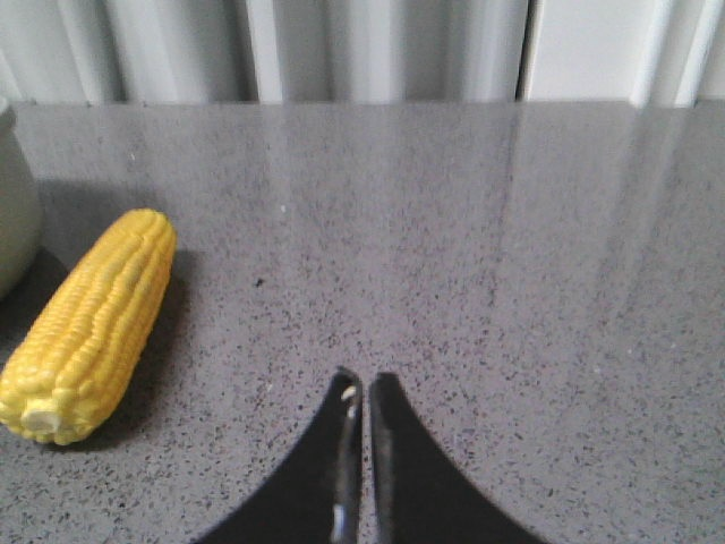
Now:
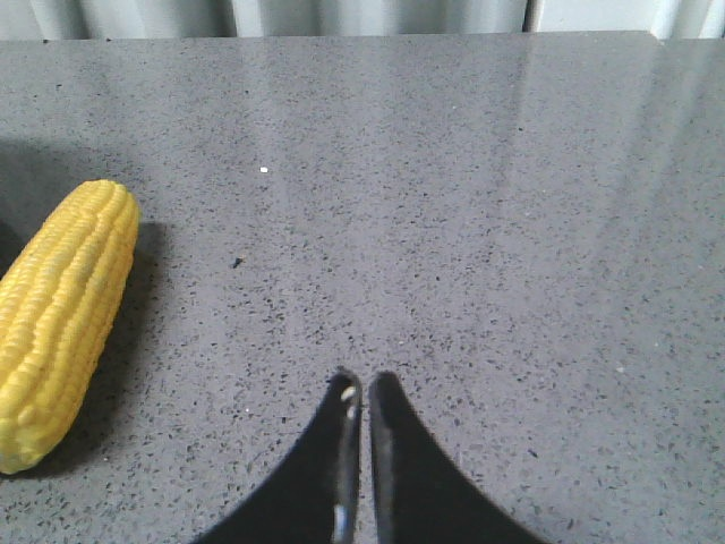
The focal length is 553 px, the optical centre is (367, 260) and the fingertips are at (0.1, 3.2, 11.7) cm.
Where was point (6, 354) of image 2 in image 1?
[70, 337]
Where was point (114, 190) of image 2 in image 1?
[156, 218]
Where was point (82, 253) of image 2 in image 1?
[130, 264]
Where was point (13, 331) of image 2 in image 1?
[75, 320]
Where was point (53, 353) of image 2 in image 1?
[108, 340]
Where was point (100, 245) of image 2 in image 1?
[145, 259]
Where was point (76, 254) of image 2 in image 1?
[126, 265]
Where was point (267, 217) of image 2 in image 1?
[286, 246]
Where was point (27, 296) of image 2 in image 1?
[86, 294]
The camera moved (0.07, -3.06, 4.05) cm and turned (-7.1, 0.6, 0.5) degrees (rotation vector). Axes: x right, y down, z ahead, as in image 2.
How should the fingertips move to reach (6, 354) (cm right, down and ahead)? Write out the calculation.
Match in image 1: (70, 337)
Lens distortion: small
Without the rotation = (70, 337) rotated by (7.1, -0.6, -0.5) degrees = (66, 271)
Disparity in y = 271 − 354 = -83 px
Pixels from centre = 271 − 260 = 11 px
Depth = (focal length × move down − pixels from centre × move ahead) / disparity = (553 × (-3.06) − 11 × 4.05) / (-83) = (-1692.18 − 44.55) / (-83) = -1736.73 / (-83) = 20.9 cm
Right of the camera ≈ -13.5 cm
Down from the camera ≈ 3.5 cm
From the fingertips = (right, down, depth) − fingertips = (-13.5, 3.5, 20.9) − (0.1, 3.2, 11.7) = (-13.6, 0.3, 9.2) cm
Between the fingers? no
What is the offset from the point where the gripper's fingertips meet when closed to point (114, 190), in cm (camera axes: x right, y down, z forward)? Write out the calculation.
Match in image 1: (156, 218)
Lens distortion: small
Without the rotation = (156, 218) rotated by (7.1, -0.6, -0.5) degrees = (145, 150)
Disparity in y = 150 − 190 = -40 px
Pixels from centre = 150 − 260 = -110 px
Depth = (focal length × move down − pixels from centre × move ahead) / disparity = (553 × (-3.06) − (-110) × 4.05) / (-40) = (-1692.18 − (-445.5)) / (-40) = -1246.68 / (-40) = 31.2 cm
Right of the camera ≈ -14.1 cm
Down from the camera ≈ -3.8 cm
From the fingertips = (right, down, depth) − fingertips = (-14.1, -3.8, 31.2) − (0.1, 3.2, 11.7) = (-14.2, -7.0, 19.5) cm
Between the fingers? no
